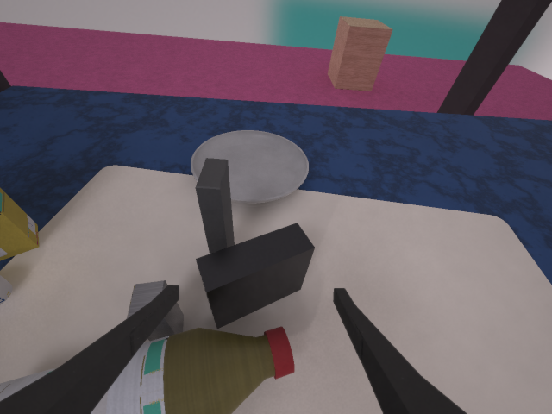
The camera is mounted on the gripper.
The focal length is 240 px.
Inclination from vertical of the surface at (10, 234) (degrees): 0
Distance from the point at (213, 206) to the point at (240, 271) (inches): 1.9
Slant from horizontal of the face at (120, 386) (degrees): 5
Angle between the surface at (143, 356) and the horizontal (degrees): 30
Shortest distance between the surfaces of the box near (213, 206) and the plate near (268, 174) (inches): 2.1
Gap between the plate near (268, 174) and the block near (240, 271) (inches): 3.2
